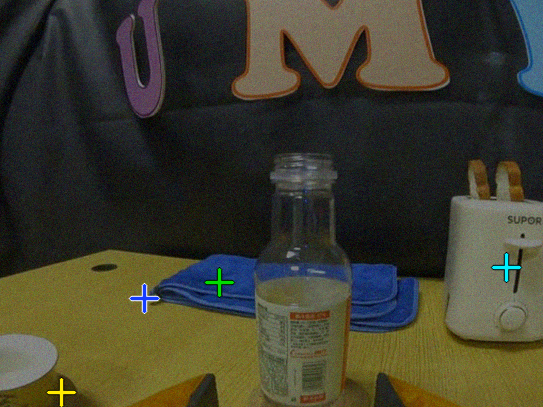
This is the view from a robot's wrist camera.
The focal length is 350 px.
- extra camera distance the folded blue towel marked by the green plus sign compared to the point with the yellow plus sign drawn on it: 31.3 cm.
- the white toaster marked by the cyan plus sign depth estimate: 26.6 cm.
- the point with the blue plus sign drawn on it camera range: 48.1 cm.
